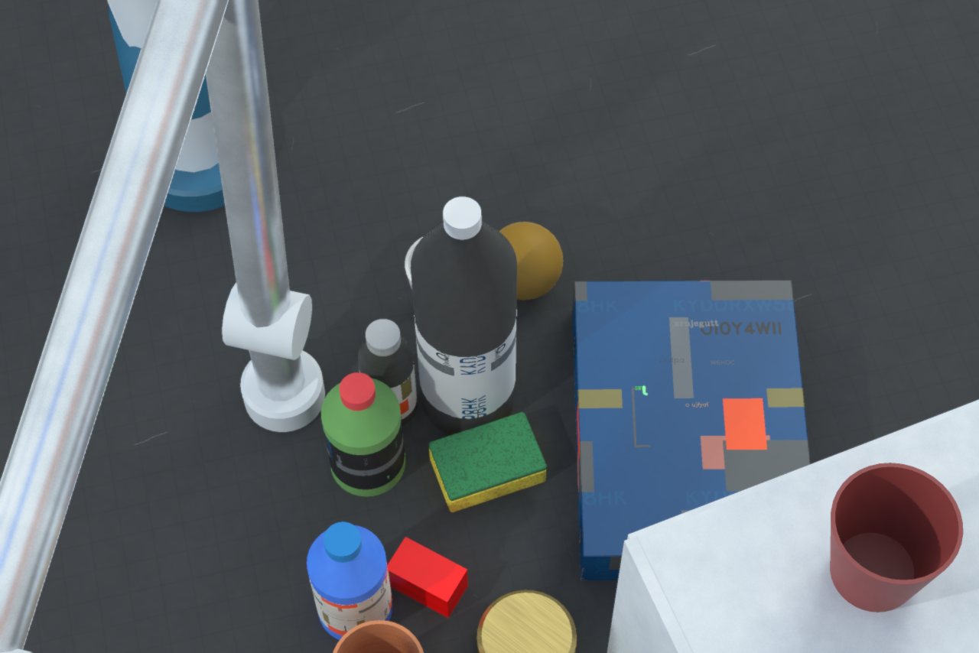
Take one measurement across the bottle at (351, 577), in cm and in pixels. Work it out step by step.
True size ~ 6.4 cm
Edge pixels: (311, 587), (387, 569)
Size in pixels = sqrt((387 - 311)**2 + (587 - 569)**2) = 78 px
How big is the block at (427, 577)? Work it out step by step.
True size ~ 6.8 cm
Edge pixels: (392, 558), (461, 595)
Size in pixels = sqrt((461 - 392)**2 + (595 - 558)**2) = 78 px
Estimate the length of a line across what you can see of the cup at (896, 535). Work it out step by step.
True size ~ 9.9 cm
Edge pixels: (896, 463), (896, 607)
Size in pixels = 607 - 463 = 144 px
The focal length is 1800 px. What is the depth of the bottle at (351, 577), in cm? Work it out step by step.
Depth = focal length * true size / size in pixels = 1800 * 6.4 / 78 = 147.7 cm
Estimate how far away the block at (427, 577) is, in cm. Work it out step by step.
Depth = focal length * true size / size in pixels = 1800 * 6.8 / 78 = 156.9 cm
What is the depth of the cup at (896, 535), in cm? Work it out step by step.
Depth = focal length * true size / size in pixels = 1800 * 9.9 / 144 = 123.8 cm
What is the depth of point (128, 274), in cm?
113.5
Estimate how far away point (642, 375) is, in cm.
162.7
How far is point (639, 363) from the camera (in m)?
1.633
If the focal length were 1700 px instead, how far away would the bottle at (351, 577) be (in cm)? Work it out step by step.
Depth = focal length * true size / size in pixels = 1700 * 6.4 / 78 = 139.5 cm
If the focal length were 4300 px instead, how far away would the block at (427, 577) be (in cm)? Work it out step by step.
Depth = focal length * true size / size in pixels = 4300 * 6.8 / 78 = 374.9 cm
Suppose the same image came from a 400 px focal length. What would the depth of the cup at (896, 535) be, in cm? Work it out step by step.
Depth = focal length * true size / size in pixels = 400 * 9.9 / 144 = 27.5 cm
